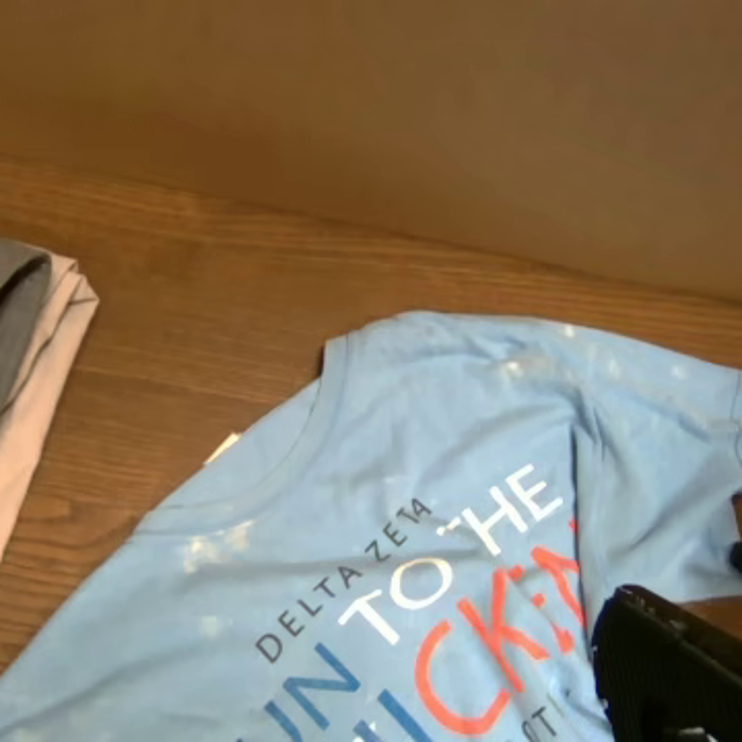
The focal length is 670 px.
### Give the horizontal offset in the image from the fingertips to the brown board at column 448, row 104. (Unit: centimeters)
The side offset from the fingertips to the brown board at column 448, row 104 works out to 9.8 centimetres to the right.

### Give the horizontal offset in the image from the fingertips to the shirt at column 448, row 557. (Unit: centimeters)
The side offset from the fingertips to the shirt at column 448, row 557 works out to 10.1 centimetres to the right.

### how much further does the gripper need to advance to be level with the shirt at column 448, row 557
(Unit: centimeters)
The gripper's remaining advance to be level with the shirt at column 448, row 557 is 25.1 centimetres.

### Give the along-axis distance from the fingertip plane to the brown board at column 448, row 104. (Unit: centimeters)
The approach-axis offset between the TCP and the brown board at column 448, row 104 is 36.2 centimetres.

### To have my jaws aim straight at the brown board at column 448, row 104, which way in my camera view: up or down?
In image space, the end effector points at the brown board at column 448, row 104 after moving up.

